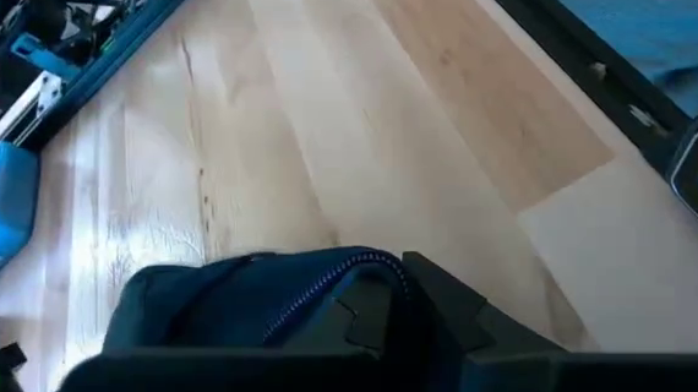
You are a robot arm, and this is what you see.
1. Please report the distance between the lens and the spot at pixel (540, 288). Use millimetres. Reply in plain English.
The spot at pixel (540, 288) has a depth from the camera of 154 mm.
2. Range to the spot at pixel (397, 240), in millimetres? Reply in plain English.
Relative to the camera, the spot at pixel (397, 240) sits at a depth of 196 mm.
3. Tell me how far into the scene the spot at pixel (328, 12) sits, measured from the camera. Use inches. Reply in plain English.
The spot at pixel (328, 12) has a depth from the camera of 11.3 in.
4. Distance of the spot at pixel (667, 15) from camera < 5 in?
Nope
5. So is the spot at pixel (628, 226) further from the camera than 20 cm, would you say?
Nope
